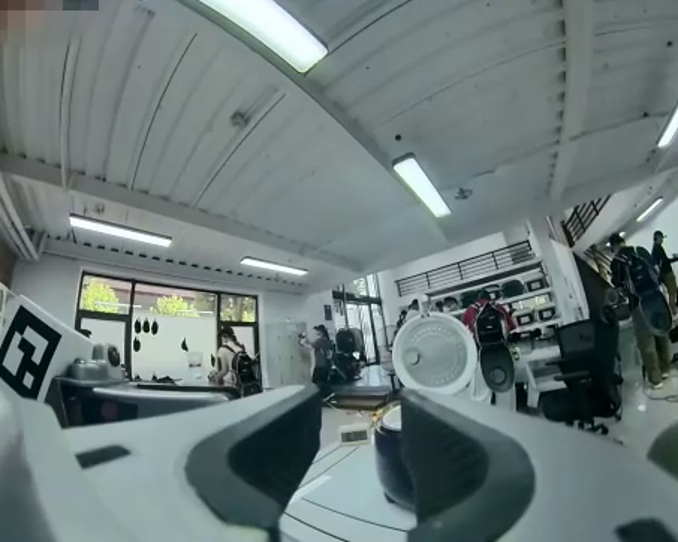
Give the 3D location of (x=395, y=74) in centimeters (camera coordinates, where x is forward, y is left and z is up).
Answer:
(130.1, -37.9, 141.6)

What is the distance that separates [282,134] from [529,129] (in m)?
2.416

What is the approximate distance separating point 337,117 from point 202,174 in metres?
1.428

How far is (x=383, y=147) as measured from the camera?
197.1 centimetres

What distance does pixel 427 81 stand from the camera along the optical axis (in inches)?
52.88

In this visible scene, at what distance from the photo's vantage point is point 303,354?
4.800 metres

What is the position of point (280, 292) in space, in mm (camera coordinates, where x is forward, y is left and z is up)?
(5323, 1398, -512)

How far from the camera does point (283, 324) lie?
4.703 m

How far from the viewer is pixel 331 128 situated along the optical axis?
1.503m

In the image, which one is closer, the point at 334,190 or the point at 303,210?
the point at 334,190

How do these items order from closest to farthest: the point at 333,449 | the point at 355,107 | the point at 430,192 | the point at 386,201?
the point at 333,449 < the point at 355,107 < the point at 430,192 < the point at 386,201

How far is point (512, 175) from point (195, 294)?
565.4cm

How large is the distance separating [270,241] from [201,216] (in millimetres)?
1020

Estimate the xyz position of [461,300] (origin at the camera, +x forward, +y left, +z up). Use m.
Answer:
(3.089, -1.840, -0.433)

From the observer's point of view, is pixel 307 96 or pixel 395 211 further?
pixel 395 211

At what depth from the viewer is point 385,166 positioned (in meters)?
1.973

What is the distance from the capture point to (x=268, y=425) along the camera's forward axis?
65 mm

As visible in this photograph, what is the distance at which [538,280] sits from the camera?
246.8cm

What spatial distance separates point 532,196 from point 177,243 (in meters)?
5.571

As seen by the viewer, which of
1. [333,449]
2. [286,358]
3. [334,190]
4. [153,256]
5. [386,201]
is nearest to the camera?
[333,449]

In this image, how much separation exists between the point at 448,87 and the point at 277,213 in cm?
227.1

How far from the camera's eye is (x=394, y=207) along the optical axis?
2937 mm

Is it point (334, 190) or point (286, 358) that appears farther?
point (286, 358)
